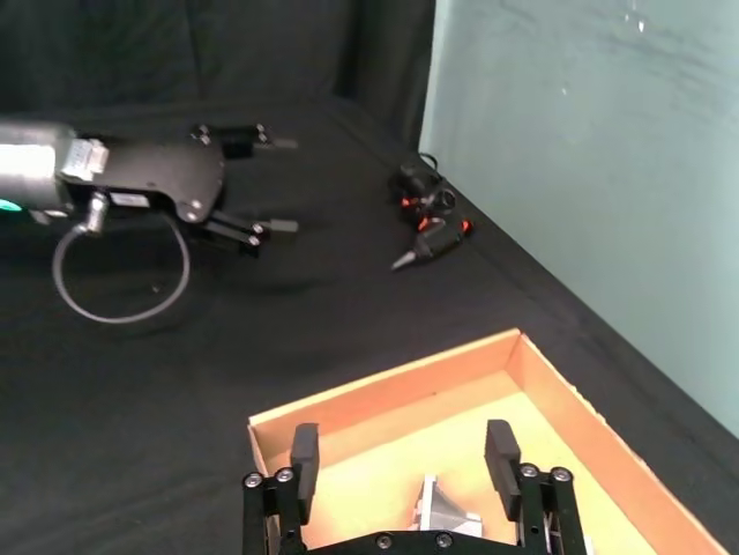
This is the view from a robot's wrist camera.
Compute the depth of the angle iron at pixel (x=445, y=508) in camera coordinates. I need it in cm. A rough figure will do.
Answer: Roughly 25 cm.
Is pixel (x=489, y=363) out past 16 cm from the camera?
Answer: Yes.
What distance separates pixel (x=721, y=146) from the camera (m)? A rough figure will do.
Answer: Roughly 0.54 m.
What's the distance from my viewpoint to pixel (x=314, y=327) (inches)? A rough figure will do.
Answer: Roughly 15 in.
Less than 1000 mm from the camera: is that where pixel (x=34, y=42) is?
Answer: Yes.
